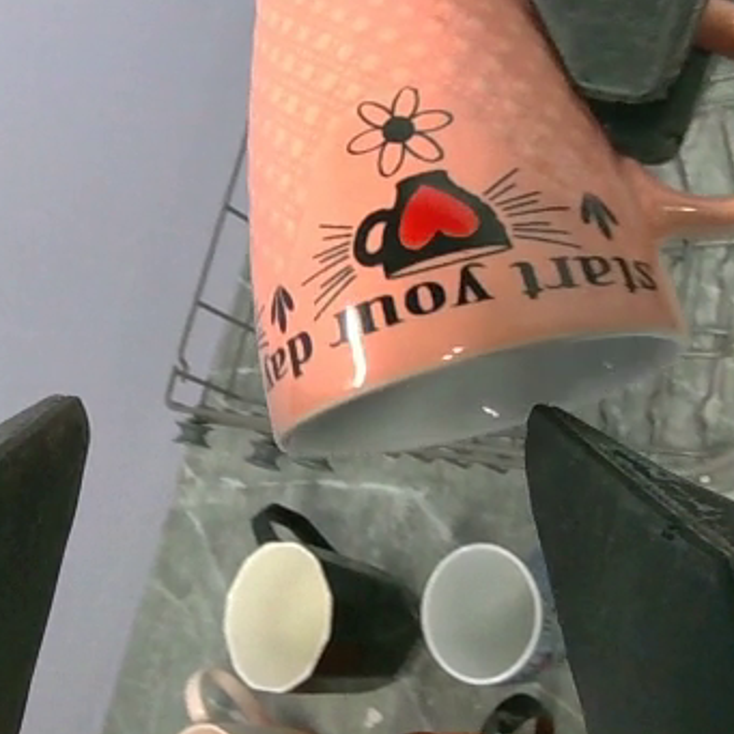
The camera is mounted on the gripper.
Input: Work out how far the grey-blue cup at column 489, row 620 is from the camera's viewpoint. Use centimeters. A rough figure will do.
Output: 46 cm
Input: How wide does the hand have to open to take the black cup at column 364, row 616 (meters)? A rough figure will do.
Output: 0.11 m
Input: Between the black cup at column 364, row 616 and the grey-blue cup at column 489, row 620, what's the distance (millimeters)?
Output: 71 mm
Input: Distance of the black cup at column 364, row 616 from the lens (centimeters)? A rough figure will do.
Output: 48 cm
